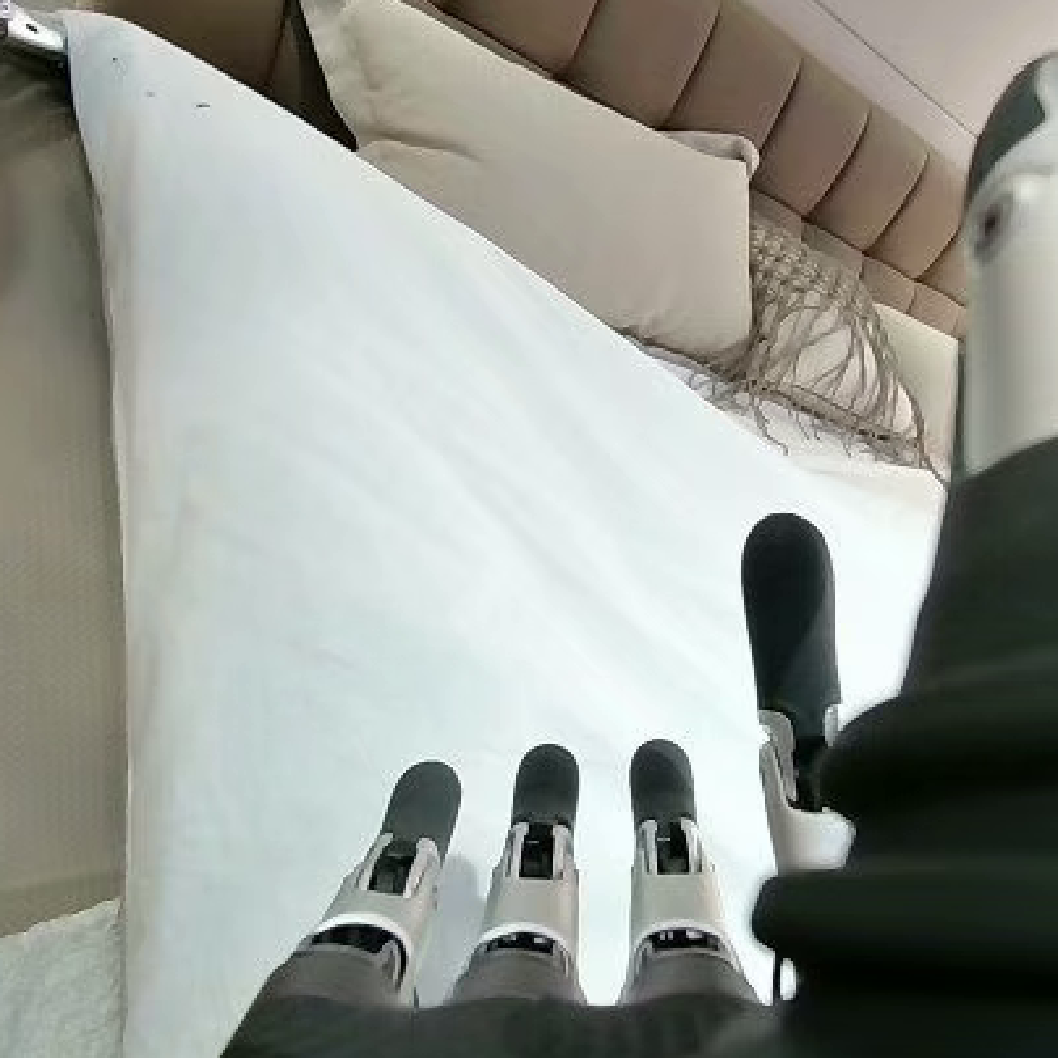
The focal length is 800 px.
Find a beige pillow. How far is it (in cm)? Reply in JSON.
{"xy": [619, 213], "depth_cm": 99.8}
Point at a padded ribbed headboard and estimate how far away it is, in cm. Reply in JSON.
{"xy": [606, 11], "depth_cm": 104.8}
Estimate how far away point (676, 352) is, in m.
1.090
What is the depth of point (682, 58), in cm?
112.8
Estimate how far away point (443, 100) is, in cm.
90.0
